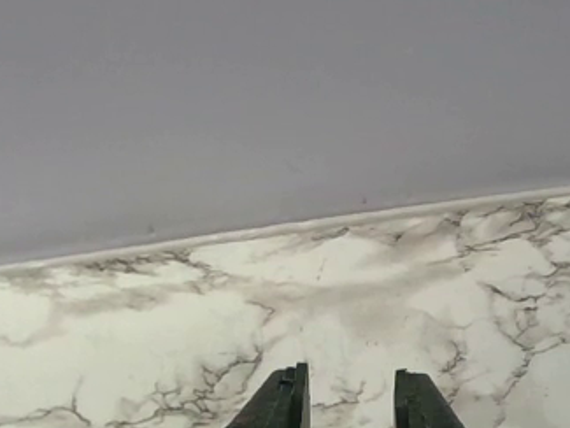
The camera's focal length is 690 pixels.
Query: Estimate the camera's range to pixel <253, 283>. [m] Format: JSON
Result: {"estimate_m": 0.385}
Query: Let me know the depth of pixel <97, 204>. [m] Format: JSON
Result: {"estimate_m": 0.396}
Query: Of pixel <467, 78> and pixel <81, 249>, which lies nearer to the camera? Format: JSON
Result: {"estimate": "pixel <467, 78>"}
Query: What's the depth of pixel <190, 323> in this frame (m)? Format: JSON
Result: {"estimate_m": 0.374}
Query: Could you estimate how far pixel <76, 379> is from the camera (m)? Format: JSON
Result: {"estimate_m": 0.361}
